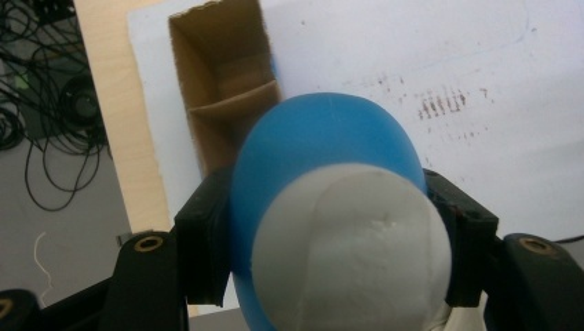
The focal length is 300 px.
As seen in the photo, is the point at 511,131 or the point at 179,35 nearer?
the point at 179,35

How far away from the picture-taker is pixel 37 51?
3.850 feet

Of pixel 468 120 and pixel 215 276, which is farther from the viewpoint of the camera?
pixel 468 120

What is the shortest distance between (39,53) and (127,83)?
3.392 feet

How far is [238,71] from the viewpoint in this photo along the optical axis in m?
0.464

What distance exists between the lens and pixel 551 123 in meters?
0.436

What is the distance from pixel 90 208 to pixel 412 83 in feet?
4.474

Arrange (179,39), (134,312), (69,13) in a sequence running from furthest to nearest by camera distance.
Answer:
(69,13)
(179,39)
(134,312)

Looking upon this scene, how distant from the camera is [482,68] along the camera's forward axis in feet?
1.450

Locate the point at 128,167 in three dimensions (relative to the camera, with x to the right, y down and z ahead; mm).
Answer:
(-279, 3, 508)

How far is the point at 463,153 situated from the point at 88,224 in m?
1.424

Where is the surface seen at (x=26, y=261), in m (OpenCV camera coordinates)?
(-1.158, 0.416, 1.296)

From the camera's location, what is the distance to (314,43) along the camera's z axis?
18.02 inches

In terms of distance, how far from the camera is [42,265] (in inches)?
50.91

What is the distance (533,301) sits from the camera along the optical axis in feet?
0.174

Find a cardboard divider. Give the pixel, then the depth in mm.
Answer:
(236,104), 323 mm

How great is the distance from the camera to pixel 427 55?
44.7 cm

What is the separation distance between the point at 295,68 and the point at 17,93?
1331 mm
